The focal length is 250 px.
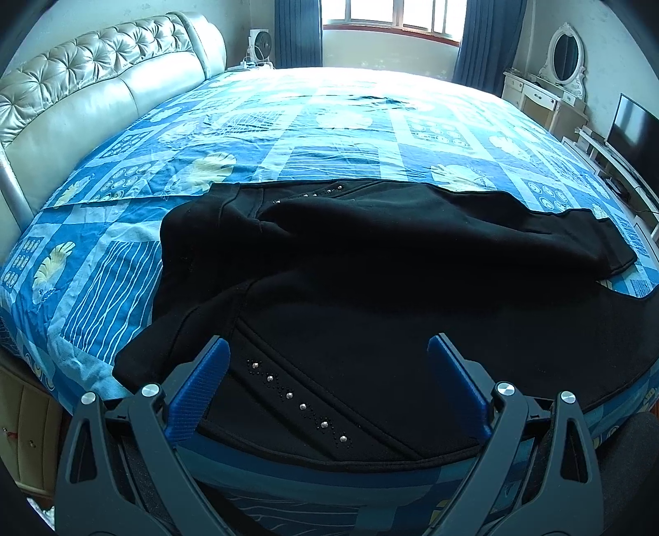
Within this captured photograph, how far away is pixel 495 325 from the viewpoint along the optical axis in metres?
0.18

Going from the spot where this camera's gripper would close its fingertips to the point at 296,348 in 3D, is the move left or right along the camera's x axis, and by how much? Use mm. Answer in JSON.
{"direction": "left", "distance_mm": 23}

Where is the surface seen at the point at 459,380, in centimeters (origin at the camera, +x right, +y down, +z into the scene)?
(4.8, 4.2, 7.7)

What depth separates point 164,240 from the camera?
0.22 m

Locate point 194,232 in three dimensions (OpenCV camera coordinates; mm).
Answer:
(-126, -30, 212)

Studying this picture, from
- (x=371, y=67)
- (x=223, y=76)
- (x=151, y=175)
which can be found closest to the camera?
(x=151, y=175)

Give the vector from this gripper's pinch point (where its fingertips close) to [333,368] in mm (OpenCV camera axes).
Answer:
(3, 36, 33)

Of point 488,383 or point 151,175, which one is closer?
point 488,383

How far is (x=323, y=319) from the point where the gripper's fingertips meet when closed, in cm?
5.5

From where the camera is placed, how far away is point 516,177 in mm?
378

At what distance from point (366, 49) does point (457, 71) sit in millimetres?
1088

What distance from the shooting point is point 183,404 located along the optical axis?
0.07 m

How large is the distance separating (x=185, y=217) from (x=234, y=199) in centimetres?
6.3

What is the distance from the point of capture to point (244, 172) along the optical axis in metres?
0.35

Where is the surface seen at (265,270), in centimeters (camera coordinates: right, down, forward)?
(-5.4, 0.5, 20.9)

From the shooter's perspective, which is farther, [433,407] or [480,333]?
[480,333]

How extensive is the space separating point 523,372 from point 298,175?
0.36 m

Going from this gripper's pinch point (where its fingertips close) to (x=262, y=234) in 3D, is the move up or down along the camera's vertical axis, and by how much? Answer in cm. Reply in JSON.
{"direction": "up", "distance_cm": 6.0}

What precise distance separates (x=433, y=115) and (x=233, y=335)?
2.377 ft

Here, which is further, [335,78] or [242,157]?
[335,78]

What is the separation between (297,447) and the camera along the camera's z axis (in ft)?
0.41

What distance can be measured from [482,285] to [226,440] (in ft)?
0.81

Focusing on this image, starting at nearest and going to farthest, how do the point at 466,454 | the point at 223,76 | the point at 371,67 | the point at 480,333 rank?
the point at 466,454
the point at 480,333
the point at 223,76
the point at 371,67

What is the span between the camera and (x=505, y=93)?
1908 mm

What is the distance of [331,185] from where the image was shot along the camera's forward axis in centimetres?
30.4

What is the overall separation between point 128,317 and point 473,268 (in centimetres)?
35.1

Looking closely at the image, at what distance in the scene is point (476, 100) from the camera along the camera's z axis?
849 mm
